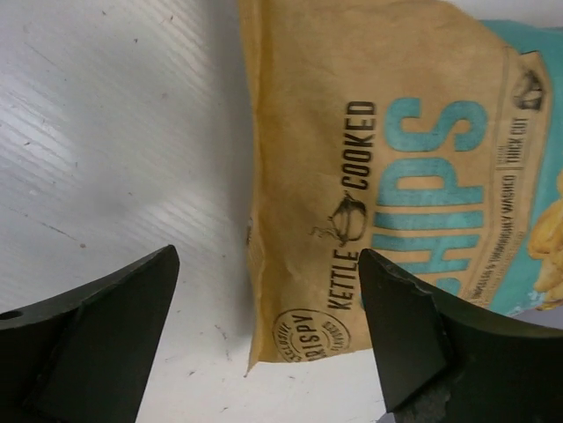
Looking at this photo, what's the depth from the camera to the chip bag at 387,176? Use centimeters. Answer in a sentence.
The camera depth at the chip bag at 387,176 is 14.7 centimeters.

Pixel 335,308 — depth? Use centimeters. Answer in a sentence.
From the viewpoint of this photo, pixel 335,308 is 17.7 centimeters away.

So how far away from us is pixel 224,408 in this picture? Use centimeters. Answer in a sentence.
Relative to the camera, pixel 224,408 sits at a depth of 25.3 centimeters.

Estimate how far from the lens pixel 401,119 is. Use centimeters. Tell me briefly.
Pixel 401,119 has a depth from the camera of 14.2 centimeters.

